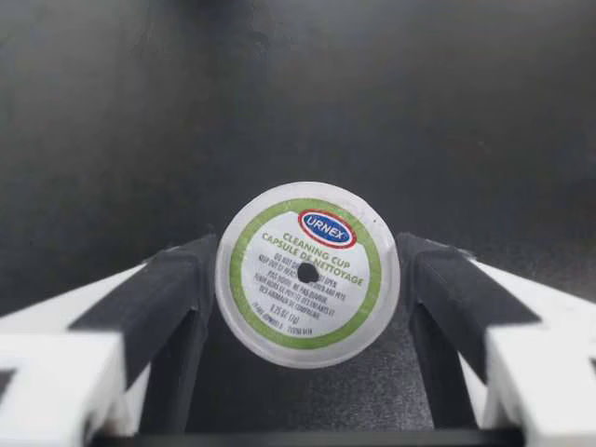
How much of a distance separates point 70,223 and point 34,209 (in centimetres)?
2.1

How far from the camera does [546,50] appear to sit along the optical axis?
37.0 cm

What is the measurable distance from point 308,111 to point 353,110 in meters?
0.026

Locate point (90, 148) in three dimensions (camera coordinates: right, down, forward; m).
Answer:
(-0.122, -0.039, 0.322)

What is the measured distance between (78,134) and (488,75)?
24.0 centimetres

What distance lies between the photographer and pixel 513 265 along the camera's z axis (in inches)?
12.09

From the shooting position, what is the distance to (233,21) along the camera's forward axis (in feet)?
1.201

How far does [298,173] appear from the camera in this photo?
32.3 centimetres

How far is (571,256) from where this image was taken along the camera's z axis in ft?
1.021

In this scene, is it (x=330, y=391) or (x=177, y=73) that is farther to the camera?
(x=177, y=73)

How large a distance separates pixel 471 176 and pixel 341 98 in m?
0.087

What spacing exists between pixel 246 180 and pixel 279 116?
0.045 m

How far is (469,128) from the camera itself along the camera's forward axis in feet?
1.124

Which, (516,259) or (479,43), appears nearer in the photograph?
(516,259)

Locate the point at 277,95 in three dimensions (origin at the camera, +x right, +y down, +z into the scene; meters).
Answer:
(-0.022, -0.073, 0.344)

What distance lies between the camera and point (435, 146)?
0.336m

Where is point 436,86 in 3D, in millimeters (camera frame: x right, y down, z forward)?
(71, -80, 354)

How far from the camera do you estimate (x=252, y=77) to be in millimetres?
349

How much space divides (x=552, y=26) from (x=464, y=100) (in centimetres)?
8.8

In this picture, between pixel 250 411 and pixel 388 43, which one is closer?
pixel 250 411

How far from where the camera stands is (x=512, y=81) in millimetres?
359
